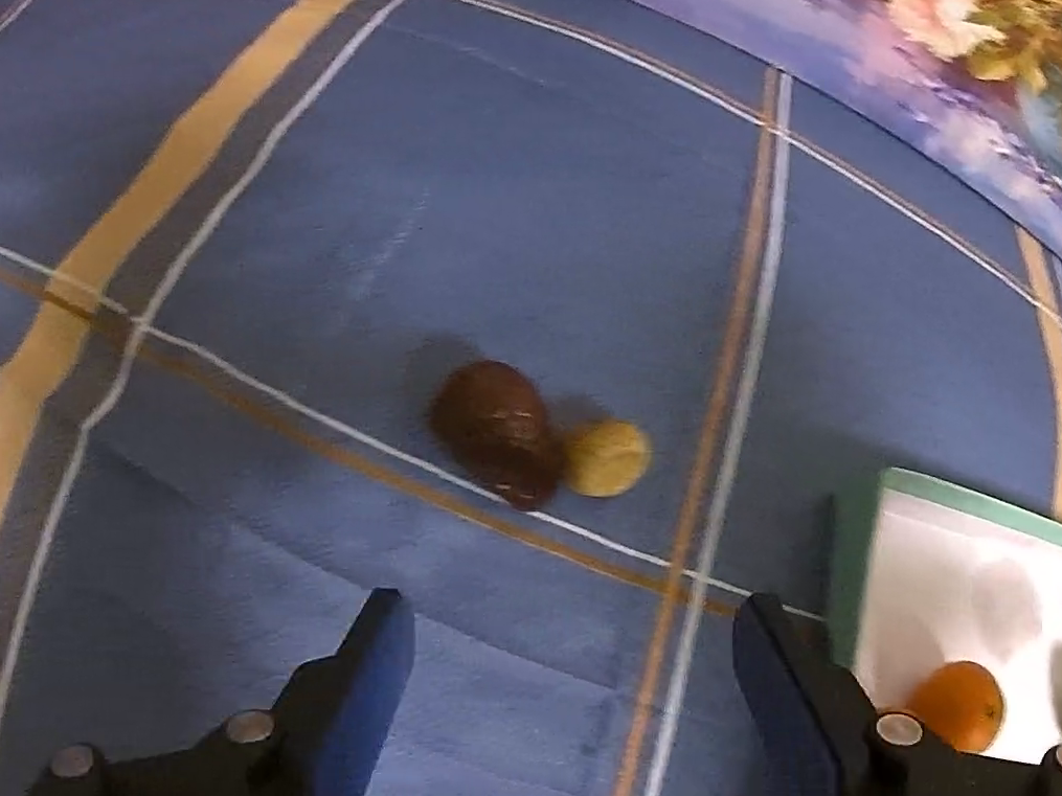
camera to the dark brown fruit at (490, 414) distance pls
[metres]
approx. 0.17 metres
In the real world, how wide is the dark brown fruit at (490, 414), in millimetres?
approx. 28 millimetres
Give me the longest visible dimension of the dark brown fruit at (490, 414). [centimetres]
approx. 4 centimetres
